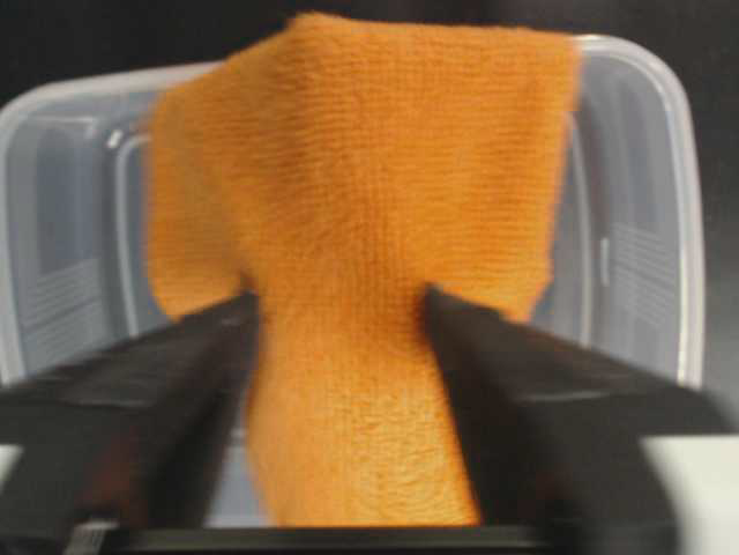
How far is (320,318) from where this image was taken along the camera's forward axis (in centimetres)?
16.4

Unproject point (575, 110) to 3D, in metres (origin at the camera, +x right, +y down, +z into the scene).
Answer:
(0.080, -0.059, 0.267)

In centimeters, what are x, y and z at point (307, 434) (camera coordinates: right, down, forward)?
(-1.1, 3.7, 16.9)

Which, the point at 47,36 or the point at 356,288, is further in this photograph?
the point at 47,36

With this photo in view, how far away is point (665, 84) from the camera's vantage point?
8.12 inches

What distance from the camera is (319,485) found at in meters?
0.164

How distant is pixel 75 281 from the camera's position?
27.6cm

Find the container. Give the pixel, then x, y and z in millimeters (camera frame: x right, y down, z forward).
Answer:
[647,231], at (105, -15, 265)

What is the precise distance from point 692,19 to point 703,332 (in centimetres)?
11.6

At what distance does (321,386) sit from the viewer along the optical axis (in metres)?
0.166

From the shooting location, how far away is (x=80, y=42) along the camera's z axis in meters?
0.277

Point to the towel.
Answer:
(357,231)

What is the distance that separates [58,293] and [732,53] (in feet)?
0.850

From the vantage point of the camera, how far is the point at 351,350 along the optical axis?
0.542ft

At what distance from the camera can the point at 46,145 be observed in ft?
0.790

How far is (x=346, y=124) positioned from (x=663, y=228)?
0.496 ft

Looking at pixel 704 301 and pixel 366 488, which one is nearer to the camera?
pixel 366 488

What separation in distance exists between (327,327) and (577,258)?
145 mm
